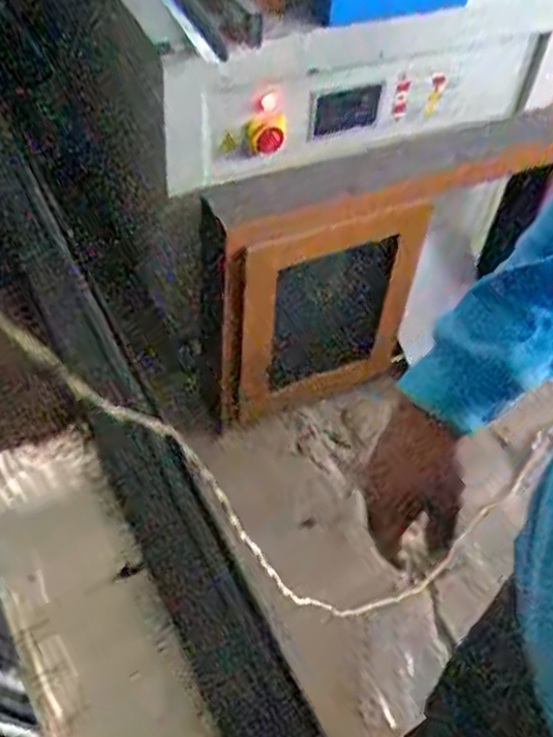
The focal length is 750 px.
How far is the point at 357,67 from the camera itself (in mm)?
1417

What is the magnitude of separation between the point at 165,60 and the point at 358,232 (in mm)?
495

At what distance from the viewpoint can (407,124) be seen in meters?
1.537

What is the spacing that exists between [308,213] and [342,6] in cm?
36.1

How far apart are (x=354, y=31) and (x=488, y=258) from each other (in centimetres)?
65.3

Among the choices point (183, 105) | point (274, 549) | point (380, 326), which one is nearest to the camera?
point (183, 105)

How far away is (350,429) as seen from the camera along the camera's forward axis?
67.66 inches

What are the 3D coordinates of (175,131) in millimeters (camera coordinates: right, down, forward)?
(-176, -412, 1309)

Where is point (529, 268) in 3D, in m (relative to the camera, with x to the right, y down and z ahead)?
(0.182, -0.072, 0.548)

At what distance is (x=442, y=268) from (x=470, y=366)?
1.204 m

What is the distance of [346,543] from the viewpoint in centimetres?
157.3

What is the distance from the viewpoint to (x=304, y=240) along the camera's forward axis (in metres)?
1.427

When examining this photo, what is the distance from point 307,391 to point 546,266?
114.9 cm

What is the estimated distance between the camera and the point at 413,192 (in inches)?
62.39

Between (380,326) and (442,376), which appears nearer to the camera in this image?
(442,376)

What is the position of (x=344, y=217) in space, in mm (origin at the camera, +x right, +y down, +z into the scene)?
(134, -297, 1490)

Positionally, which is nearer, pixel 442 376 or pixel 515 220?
pixel 442 376

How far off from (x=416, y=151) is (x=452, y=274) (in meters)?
0.315

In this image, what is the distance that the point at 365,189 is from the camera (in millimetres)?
1518

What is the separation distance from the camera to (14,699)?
0.693 m

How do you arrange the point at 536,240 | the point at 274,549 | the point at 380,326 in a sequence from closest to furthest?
the point at 536,240 < the point at 274,549 < the point at 380,326

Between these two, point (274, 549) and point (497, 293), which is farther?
point (274, 549)

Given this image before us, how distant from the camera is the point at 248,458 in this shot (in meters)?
1.622
